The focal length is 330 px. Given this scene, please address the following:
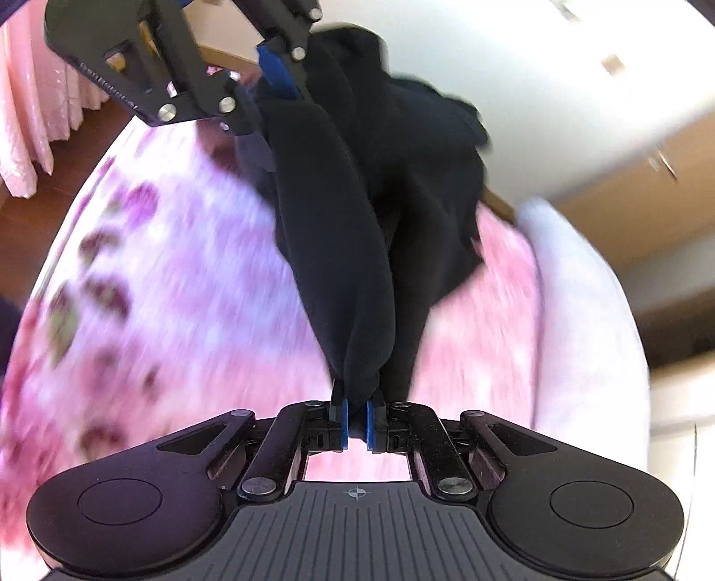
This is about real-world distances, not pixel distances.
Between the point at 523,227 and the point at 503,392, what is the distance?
41.5 cm

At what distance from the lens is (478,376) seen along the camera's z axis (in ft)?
1.43

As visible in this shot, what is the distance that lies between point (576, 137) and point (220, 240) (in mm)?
1439

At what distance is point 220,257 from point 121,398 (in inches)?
6.68

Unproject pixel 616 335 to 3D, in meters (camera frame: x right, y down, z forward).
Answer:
(0.524, 0.050, 0.498)

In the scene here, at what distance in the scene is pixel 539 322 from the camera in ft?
1.77

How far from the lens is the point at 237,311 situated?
315 mm

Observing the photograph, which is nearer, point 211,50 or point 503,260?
point 503,260

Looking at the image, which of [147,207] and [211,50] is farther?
[211,50]

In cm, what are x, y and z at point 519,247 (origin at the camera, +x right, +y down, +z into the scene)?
(32.6, -11.8, 57.2)

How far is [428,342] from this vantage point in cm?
41.1

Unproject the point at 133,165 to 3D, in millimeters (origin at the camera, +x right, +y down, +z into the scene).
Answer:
(-239, -160, 292)

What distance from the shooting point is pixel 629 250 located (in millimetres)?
1320

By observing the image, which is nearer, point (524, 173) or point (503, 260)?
point (503, 260)

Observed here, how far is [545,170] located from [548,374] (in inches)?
45.91

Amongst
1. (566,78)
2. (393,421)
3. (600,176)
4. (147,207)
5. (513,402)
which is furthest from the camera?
(600,176)

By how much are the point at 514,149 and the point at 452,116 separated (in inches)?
47.18

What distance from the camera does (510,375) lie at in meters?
0.47

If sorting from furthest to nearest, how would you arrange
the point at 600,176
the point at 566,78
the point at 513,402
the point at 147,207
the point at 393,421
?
the point at 600,176 → the point at 566,78 → the point at 513,402 → the point at 147,207 → the point at 393,421

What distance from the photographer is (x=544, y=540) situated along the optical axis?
3.8 centimetres

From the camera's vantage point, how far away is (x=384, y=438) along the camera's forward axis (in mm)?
98

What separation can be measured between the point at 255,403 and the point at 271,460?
9.87 inches

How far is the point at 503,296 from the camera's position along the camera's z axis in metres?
0.51
